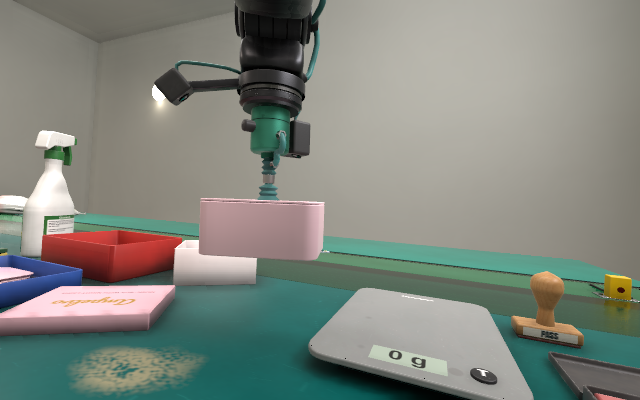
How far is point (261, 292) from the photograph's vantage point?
0.452 m

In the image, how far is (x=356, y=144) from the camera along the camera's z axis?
2.458m

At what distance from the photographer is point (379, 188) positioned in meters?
2.376

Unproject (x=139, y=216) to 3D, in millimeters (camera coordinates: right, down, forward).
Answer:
(-2084, 191, 3374)

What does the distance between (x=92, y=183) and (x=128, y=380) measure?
4441 millimetres

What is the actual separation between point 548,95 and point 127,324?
2563 millimetres

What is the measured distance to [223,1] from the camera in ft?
9.284

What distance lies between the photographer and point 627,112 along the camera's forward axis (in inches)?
71.94

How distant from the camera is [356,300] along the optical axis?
382 millimetres

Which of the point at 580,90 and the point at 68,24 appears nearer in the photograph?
the point at 580,90

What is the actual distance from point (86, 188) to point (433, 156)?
4092 millimetres

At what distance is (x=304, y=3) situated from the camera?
24.3 cm

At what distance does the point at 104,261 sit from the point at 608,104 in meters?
2.684

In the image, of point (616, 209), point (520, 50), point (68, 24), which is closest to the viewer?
point (616, 209)

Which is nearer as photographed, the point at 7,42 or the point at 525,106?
the point at 525,106

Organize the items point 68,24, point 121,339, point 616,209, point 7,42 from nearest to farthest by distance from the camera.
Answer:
point 121,339, point 616,209, point 7,42, point 68,24

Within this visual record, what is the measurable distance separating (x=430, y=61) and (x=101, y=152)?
388.0cm

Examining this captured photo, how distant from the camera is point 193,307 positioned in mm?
376

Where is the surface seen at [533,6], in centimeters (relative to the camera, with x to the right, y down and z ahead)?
(148.2, -134.3, 202.8)

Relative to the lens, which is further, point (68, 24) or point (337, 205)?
point (68, 24)

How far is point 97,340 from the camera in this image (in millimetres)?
279

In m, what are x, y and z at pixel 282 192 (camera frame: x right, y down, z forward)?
(-0.347, -0.069, 2.701)

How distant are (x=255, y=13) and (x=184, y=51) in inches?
141.30
